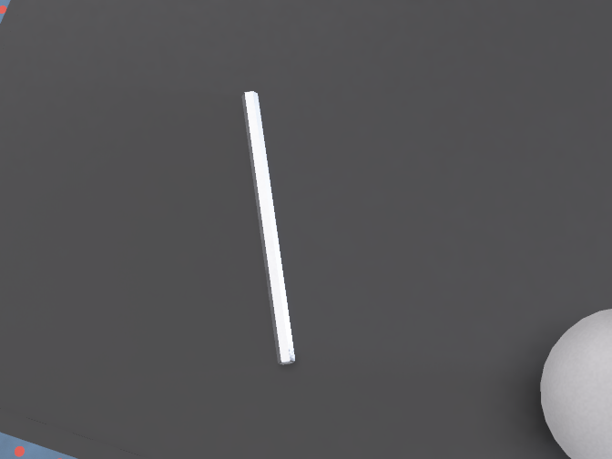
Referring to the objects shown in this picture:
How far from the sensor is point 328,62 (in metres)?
0.268

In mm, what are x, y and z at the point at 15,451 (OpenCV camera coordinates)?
(-470, 358, 1518)

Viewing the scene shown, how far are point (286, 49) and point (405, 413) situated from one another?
0.107 metres

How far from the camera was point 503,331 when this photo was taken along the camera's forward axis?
242 millimetres

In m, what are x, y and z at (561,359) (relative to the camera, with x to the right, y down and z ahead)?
(0.057, 0.029, 0.211)

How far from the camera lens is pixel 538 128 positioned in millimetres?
257

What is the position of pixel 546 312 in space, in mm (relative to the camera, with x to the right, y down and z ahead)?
(62, 21, 243)

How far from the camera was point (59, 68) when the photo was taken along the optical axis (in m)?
0.274

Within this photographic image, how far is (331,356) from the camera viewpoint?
24.4 centimetres

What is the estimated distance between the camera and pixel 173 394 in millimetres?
245

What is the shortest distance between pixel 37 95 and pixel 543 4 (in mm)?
147

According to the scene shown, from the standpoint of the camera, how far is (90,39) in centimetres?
27.6

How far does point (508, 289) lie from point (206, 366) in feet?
0.266

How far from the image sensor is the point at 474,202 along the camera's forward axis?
9.94 inches

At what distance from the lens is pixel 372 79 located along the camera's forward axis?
265mm
